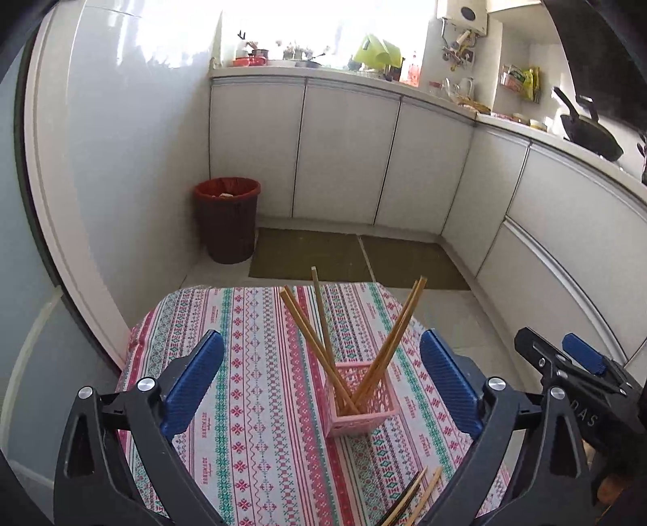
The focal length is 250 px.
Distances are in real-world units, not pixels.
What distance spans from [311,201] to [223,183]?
0.41 metres

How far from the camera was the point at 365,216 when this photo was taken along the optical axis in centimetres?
121.0

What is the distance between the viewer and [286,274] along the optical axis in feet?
3.22

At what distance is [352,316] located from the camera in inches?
19.04

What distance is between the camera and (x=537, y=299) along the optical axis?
60.8 cm

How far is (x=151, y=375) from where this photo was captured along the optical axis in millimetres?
311

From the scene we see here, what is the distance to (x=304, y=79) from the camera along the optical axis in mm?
801

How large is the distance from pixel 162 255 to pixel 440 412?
83.8 centimetres

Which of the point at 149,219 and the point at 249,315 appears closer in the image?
the point at 249,315

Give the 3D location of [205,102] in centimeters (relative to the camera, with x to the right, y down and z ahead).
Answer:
(-48.0, -65.3, 77.0)

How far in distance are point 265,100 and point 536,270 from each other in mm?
1206

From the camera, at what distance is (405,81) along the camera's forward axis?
1228mm

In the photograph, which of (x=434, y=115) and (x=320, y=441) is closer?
(x=320, y=441)

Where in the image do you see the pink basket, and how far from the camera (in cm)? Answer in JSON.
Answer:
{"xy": [360, 401], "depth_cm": 28.4}

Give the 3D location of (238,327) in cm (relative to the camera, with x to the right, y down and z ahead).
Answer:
(-15.5, 11.4, 42.8)

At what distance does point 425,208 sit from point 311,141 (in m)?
0.66

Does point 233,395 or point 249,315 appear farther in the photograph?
point 249,315

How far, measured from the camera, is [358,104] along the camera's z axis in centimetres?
87.5
